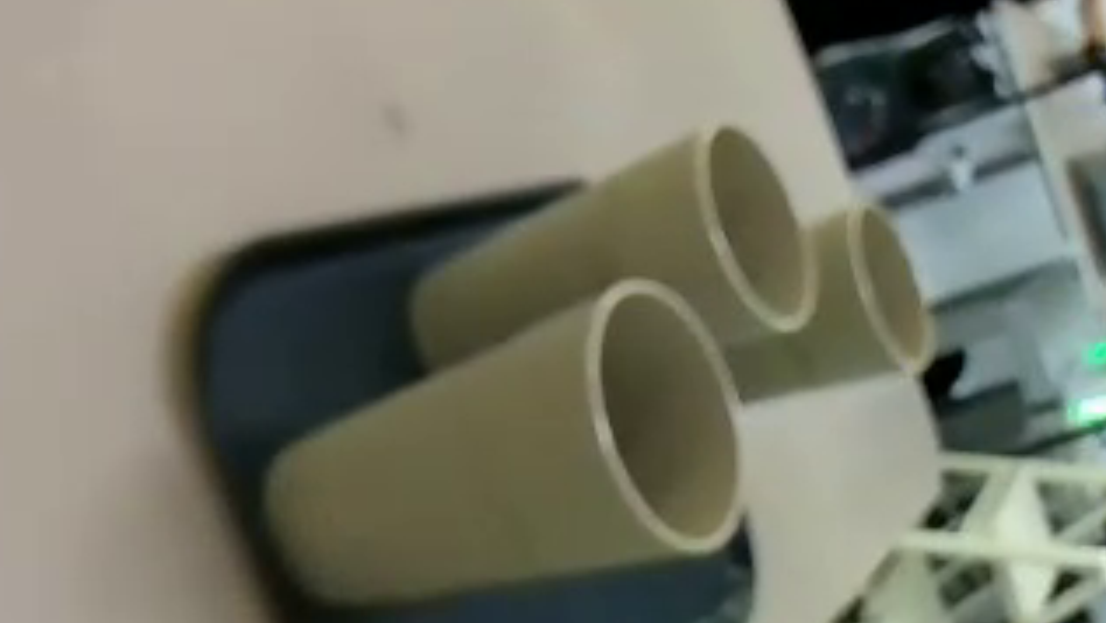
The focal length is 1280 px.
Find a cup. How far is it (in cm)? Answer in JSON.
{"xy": [572, 449], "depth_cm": 36.7}
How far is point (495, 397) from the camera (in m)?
0.387
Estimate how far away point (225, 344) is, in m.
0.457
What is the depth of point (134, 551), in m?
0.402
